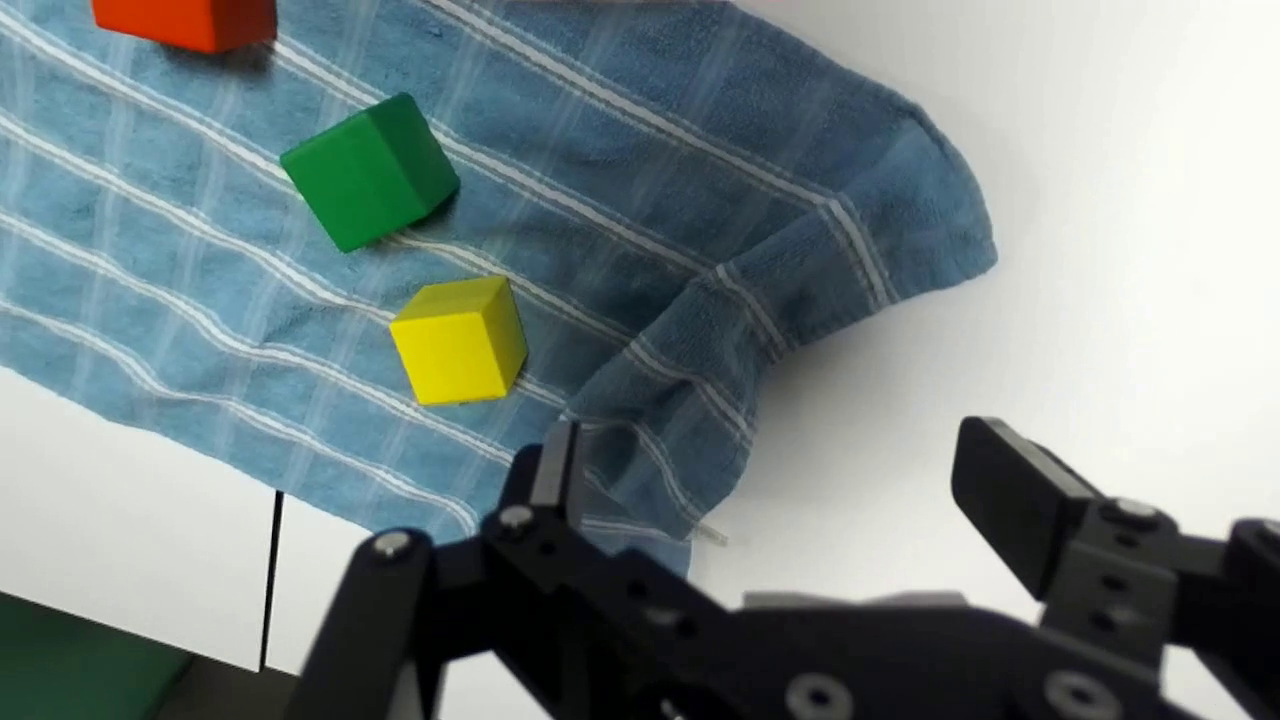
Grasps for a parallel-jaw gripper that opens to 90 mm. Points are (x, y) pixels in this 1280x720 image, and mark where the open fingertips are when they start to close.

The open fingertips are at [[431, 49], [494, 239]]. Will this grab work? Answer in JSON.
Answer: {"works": false, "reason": "slips"}

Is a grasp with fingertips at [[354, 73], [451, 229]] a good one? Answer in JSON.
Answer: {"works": true}

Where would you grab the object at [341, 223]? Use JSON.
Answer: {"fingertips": [[328, 90], [431, 236]]}

